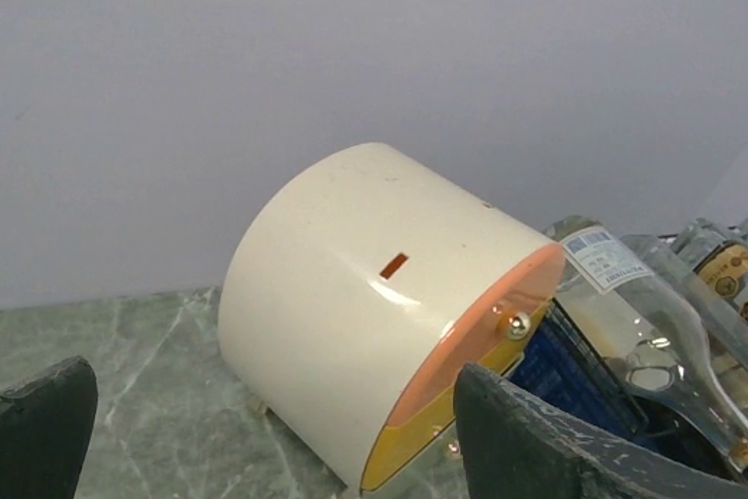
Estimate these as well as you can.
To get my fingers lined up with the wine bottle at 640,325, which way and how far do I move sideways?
Roughly 0.277 m right for the wine bottle at 640,325.
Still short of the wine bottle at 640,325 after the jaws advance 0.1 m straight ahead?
Yes
